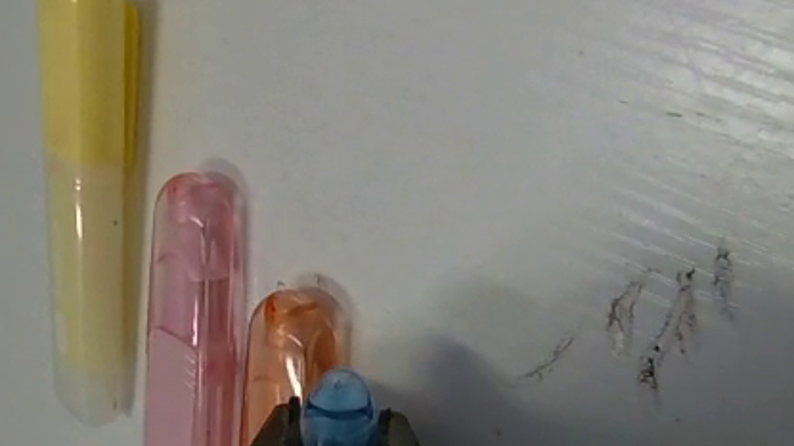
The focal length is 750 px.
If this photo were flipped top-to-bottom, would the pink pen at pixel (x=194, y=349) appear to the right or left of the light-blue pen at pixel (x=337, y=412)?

left

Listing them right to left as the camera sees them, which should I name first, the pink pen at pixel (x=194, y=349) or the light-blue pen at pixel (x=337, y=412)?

the light-blue pen

